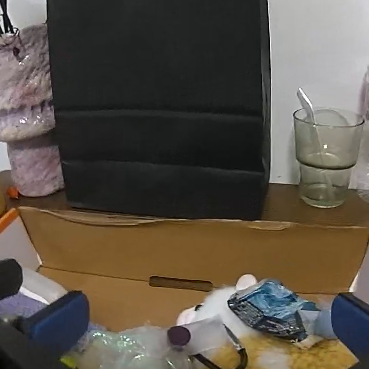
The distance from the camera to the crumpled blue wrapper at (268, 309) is 21.5 cm.
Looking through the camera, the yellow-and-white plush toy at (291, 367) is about 18.4 cm away.
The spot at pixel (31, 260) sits 35.8 cm from the camera.
